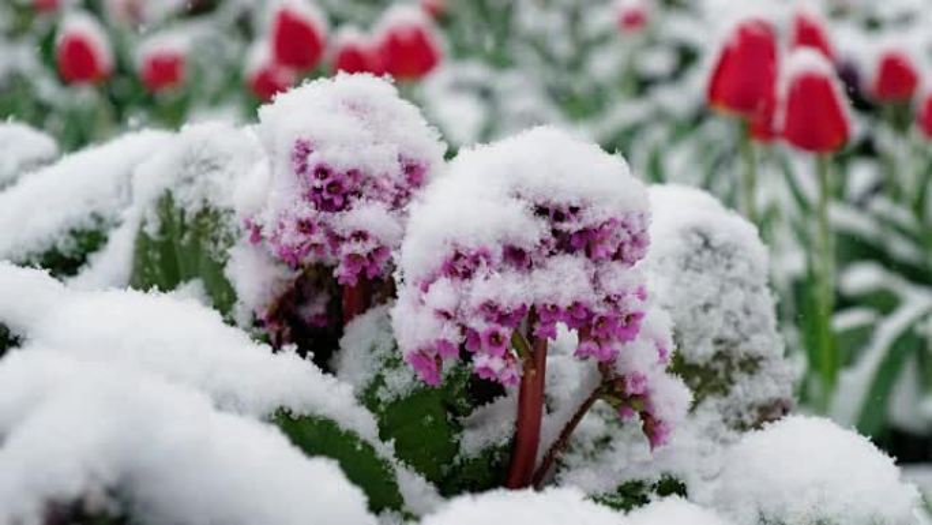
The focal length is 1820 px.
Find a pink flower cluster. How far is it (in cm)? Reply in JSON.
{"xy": [530, 295], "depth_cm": 63.5}
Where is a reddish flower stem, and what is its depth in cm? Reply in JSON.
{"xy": [527, 412], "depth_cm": 68.7}
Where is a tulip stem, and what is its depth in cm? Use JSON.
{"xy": [825, 282], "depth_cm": 127.0}
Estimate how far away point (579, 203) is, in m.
0.644
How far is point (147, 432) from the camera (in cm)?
53.1
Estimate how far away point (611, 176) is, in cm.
65.6
